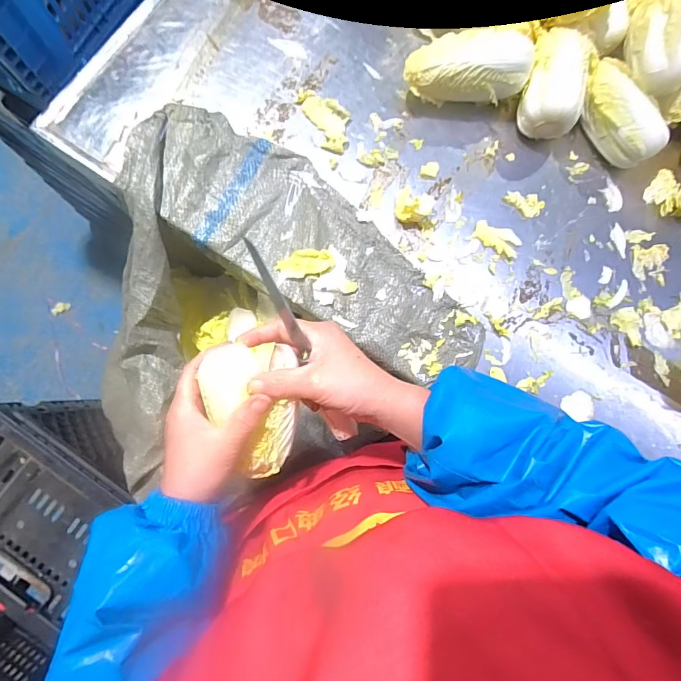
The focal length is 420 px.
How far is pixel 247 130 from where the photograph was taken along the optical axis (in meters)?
0.508

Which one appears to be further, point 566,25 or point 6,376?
point 6,376

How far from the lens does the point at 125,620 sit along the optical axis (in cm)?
27.4

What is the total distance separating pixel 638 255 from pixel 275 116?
489mm

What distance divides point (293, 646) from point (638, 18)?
700 mm

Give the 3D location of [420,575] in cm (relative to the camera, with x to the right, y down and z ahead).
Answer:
(3.9, 11.4, 20.3)

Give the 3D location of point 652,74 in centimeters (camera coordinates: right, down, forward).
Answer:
(36.5, -31.0, 49.0)

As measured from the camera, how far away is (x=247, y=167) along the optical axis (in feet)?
1.637

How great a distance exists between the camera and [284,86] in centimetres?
51.8

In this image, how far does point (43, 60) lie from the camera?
49.1 cm

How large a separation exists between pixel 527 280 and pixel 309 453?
0.356m

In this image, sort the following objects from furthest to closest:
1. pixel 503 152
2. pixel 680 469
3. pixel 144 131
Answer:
pixel 503 152 > pixel 144 131 > pixel 680 469

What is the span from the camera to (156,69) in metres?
0.501

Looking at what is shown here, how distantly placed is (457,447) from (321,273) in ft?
0.851

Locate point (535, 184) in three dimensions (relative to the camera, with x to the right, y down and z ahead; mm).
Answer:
(250, -199, 537)

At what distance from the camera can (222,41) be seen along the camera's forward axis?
1.686 feet

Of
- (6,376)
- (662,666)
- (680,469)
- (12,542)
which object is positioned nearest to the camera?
(662,666)

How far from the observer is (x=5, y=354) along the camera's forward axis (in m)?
1.153

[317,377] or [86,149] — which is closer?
[317,377]

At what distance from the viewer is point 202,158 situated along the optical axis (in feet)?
1.596

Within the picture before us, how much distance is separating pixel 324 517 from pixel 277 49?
54.1 centimetres

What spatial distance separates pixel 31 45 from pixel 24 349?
94.4 centimetres

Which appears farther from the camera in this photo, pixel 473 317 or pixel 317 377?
pixel 473 317
